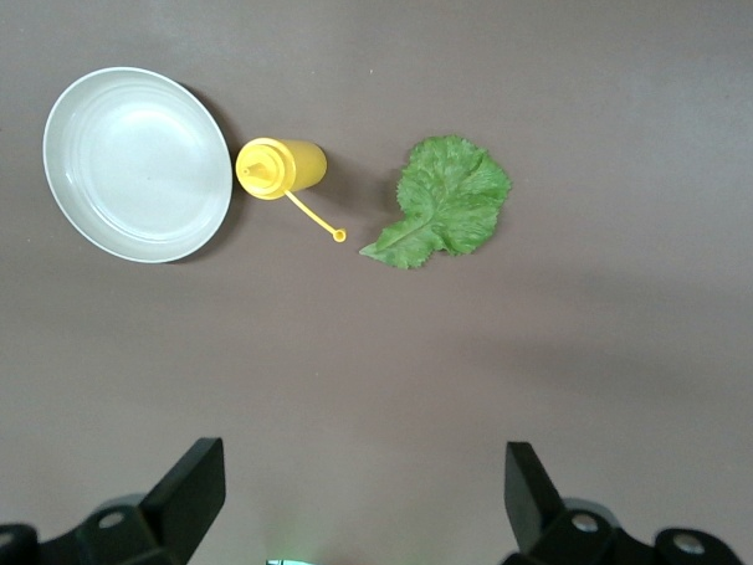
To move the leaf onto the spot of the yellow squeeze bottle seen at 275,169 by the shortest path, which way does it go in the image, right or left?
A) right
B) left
B) left
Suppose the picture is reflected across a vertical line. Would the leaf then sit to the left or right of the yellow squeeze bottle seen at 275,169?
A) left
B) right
A) left
